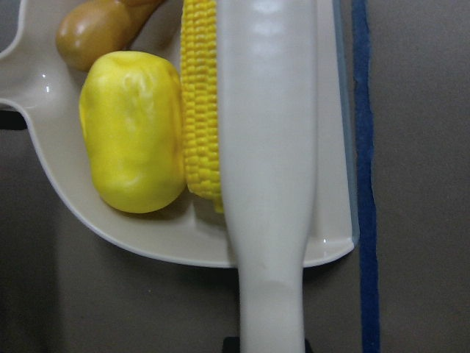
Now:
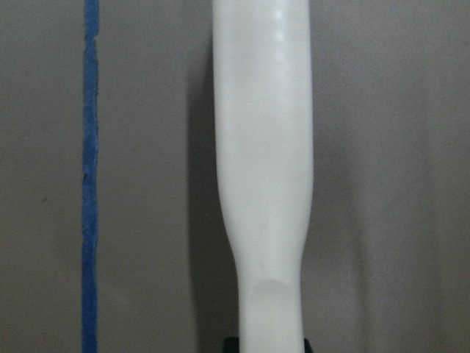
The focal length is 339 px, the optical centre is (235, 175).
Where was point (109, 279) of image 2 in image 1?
[389, 195]
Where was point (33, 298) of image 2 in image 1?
hidden
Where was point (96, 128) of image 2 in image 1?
[368, 30]
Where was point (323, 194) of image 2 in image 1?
out of view
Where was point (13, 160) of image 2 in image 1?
hidden
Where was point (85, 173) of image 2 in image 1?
[357, 82]
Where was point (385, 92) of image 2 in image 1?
out of view
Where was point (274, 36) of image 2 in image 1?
moved
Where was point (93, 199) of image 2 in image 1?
[367, 109]
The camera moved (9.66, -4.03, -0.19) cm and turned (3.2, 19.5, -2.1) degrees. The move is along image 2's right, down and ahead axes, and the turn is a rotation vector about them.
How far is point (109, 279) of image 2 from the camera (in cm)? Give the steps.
In image 1: (389, 195)
Lens distortion: small
With the camera's turn undone = (389, 195) rotated by (-3.2, -19.5, 2.1) degrees = (264, 215)
Parallax in x = 264 - 109 = 155 px
Pixels from centre = 264 - 235 = 29 px
Depth = (focal length * move right - pixels from centre * move ahead) / parallax = (339 * 9.66 - 29 * (-0.19)) / 155 = (3274.74 - (-5.51)) / 155 = 3280.25 / 155 = 21.2 cm
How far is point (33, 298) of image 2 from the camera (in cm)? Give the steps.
In image 1: hidden, so can't triangulate
Estimated depth ≈ 21.2 cm
